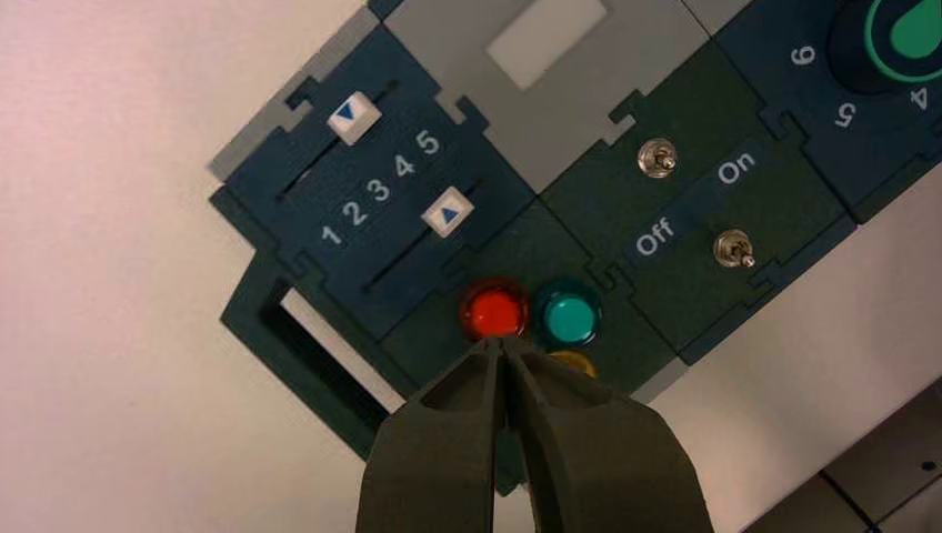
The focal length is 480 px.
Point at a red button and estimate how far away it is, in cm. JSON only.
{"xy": [495, 300], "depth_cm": 21.1}
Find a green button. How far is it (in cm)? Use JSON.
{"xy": [567, 317], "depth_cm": 21.1}
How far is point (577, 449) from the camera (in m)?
0.078
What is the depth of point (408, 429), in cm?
8.1
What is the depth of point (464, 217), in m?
0.212
